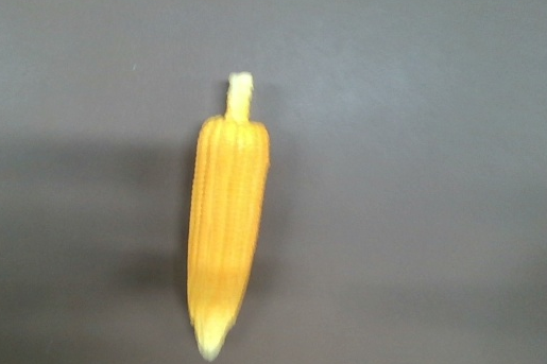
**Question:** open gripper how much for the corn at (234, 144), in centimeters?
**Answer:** The width of the corn at (234, 144) is 4.6 centimeters.

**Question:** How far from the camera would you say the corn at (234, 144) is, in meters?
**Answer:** Measured from the camera, the corn at (234, 144) is 0.252 meters away.

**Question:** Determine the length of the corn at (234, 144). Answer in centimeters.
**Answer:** The real-world length of the corn at (234, 144) comes to approximately 20.7 centimeters.

